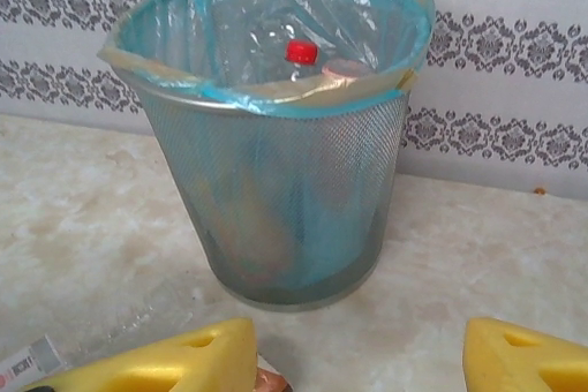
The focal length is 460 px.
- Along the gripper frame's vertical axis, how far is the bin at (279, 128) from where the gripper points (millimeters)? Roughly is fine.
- Move 37 mm down.
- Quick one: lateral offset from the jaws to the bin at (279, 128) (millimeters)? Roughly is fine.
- Roughly 53 mm to the left.
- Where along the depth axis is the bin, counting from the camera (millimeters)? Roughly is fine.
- About 308 mm from the camera.
